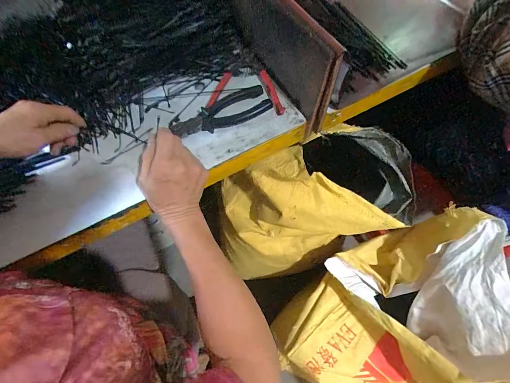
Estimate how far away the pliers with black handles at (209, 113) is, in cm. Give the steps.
Edge pixels: (171, 131), (263, 91)
Real size ~ 14.9 cm
Size in pixels = sqrt((263 - 171)**2 + (131 - 91)**2) = 100 px
Focal length ~ 280 px
Depth = focal length * real size / size in pixels = 280 * 14.9 / 100 = 41.7 cm
